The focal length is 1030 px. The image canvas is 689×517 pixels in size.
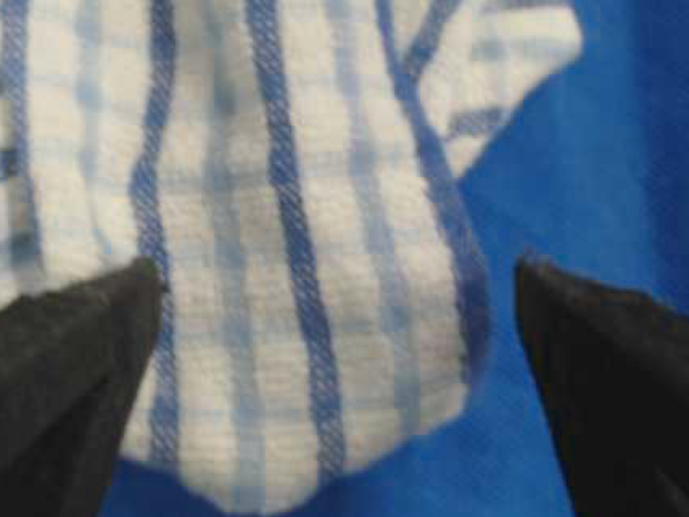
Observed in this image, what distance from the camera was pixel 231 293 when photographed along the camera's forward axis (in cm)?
16.5

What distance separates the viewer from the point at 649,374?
0.109 metres

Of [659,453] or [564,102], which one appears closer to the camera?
[659,453]

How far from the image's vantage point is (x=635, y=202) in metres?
0.214

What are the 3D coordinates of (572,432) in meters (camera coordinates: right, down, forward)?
(0.031, 0.024, 0.140)

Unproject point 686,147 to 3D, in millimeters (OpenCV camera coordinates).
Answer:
(72, -23, 217)

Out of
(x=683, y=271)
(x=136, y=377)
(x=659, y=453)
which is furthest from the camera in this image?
(x=683, y=271)

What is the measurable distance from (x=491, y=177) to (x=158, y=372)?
0.085 metres

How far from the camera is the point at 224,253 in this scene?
0.543 feet

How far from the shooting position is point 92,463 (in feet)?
0.453

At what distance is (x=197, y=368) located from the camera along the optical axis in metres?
0.166

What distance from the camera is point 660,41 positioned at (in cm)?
22.0

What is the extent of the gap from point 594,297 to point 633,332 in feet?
0.057

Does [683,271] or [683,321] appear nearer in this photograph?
[683,321]

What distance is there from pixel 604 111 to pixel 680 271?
37 millimetres

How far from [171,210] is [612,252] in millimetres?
95

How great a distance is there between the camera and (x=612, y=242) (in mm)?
212

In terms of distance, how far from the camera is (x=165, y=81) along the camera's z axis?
17.0cm

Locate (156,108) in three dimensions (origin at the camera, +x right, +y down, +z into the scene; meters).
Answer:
(-0.031, -0.025, 0.170)

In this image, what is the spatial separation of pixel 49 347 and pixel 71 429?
2.3 cm

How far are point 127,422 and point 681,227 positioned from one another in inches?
4.82

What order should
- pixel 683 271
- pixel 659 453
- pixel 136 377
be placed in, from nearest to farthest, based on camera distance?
pixel 659 453 < pixel 136 377 < pixel 683 271

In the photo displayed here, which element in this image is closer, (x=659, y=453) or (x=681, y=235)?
(x=659, y=453)
